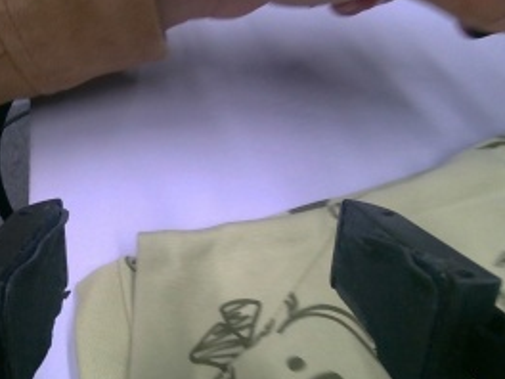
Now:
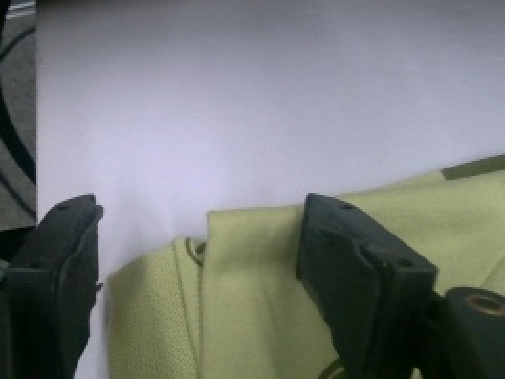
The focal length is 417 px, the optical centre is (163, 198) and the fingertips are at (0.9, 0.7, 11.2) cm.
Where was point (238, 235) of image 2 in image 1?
[162, 250]
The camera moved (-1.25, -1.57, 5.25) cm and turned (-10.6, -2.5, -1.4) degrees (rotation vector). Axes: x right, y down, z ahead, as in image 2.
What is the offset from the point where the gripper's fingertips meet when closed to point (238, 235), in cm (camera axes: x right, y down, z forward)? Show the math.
Same point in image 1: (162, 250)
Lens distortion: small
With the camera's turn undone = (162, 250) rotated by (10.6, 2.5, 1.4) degrees = (180, 173)
Shift in y = 173 - 235 = -62 px
Pixels from centre = 173 - 198 = -25 px
Depth = (focal length · move down - pixels from centre · move ahead) / shift = (417 · (-1.57) - (-25) · 5.25) / (-62) = (-654.69 - (-131.25)) / (-62) = -523.44 / (-62) = 8.4 cm
Right of the camera = (x - centre x) · depth / focal length = (238 - 163) · 8.4 / 417 = 1.5 cm
Down from the camera = (y - centre y) · depth / focal length = (235 - 198) · 8.4 / 417 = 0.7 cm
From the fingertips = (right, down, depth) - fingertips = (1.5, 0.7, 8.4) - (0.9, 0.7, 11.2) = (0.6, 0.0, -2.8) cm
Is that point where the fingertips would close? maybe
